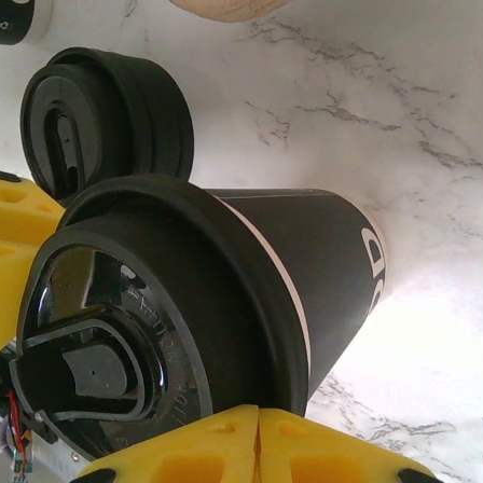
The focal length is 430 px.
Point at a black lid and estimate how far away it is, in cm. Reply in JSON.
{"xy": [107, 113], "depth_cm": 19.2}
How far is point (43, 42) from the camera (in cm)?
28.0
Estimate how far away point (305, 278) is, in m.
0.10
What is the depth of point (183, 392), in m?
0.09
